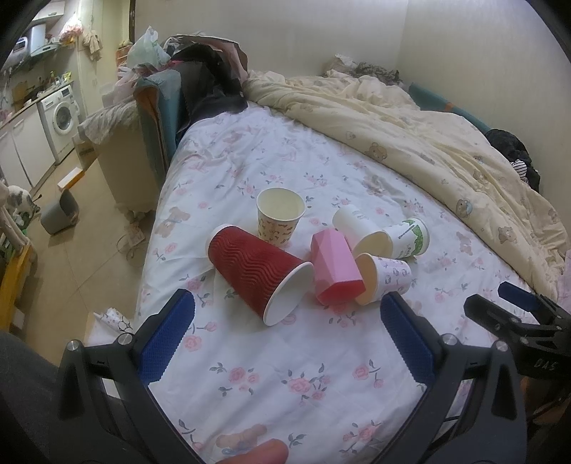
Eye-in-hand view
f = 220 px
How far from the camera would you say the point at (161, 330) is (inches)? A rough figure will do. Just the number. 3
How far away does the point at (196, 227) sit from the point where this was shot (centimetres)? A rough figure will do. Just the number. 33
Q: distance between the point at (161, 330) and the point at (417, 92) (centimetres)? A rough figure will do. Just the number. 177
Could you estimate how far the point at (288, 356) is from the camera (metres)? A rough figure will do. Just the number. 0.23
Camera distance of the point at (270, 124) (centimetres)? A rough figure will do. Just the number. 66
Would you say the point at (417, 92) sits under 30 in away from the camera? Nope
